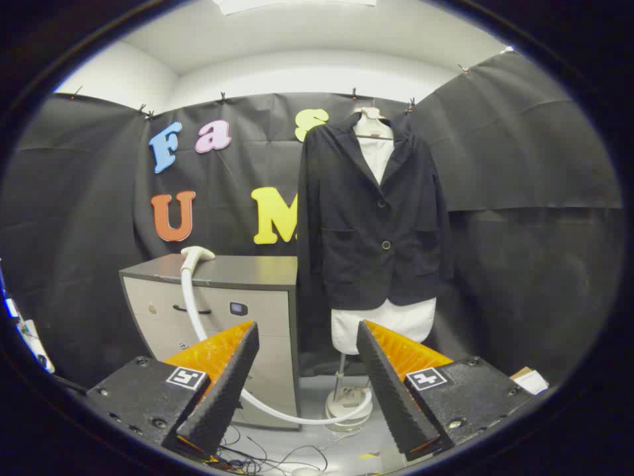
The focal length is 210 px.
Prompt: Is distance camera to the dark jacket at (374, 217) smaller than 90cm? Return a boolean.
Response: True

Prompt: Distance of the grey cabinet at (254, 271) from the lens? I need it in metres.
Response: 0.545m.

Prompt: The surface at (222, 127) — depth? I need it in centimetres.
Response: 90.9cm.

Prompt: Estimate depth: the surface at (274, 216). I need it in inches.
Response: 40.7in.

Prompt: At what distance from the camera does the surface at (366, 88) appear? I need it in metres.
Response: 1.005m.

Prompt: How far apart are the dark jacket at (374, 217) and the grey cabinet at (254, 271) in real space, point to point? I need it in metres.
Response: 0.353m.

